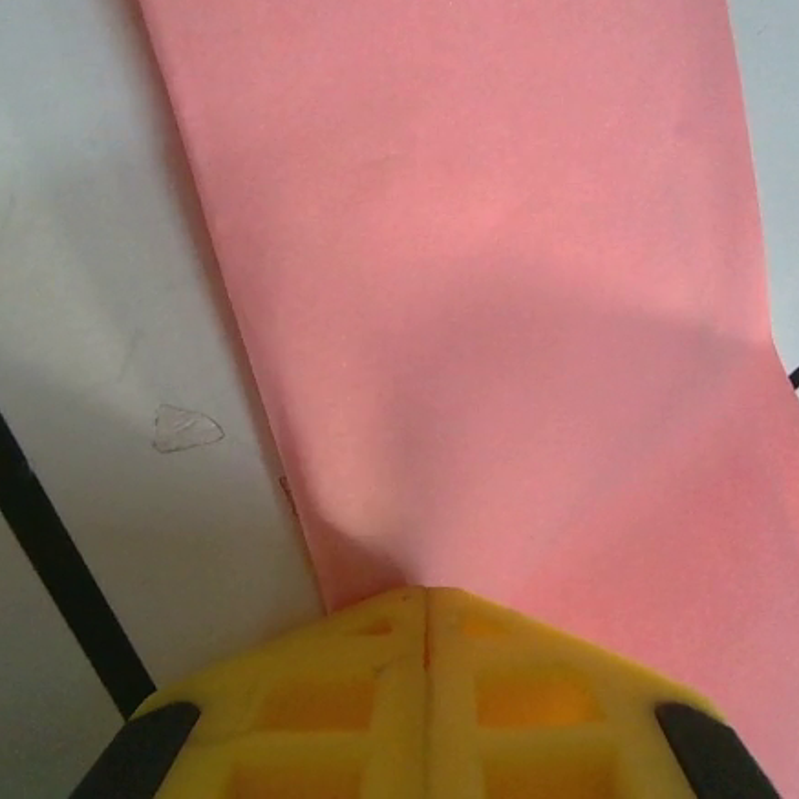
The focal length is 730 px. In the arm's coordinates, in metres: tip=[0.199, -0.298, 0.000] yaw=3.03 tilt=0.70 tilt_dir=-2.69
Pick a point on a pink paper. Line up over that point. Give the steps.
Pink paper: pixel (465, 132)
Where the gripper would land: (413, 627)
Gap right in the image ≈ 0.004 m
Gap up in the image ≈ 0.062 m
Image right, in the arm's axes = (cos(yaw), sin(yaw)) = (cos(3.03), sin(3.03)) = (-0.994, 0.111)
Image up, in the arm's axes = (-sin(yaw), cos(yaw)) = (-0.111, -0.994)
Move = gap right · image right + gap up · image up = 0.004 · (-0.994, 0.111) + 0.062 · (-0.111, -0.994) = (-0.011, -0.061) m
Target = tip + move = (0.199, -0.298) + (-0.011, -0.061) = (0.188, -0.359) m
Distance to move = √((-0.011)² + (-0.061)²) = 0.062 m
Lined up before the move (within 0.02 m)? 0.062 ≥ 0.02, so no
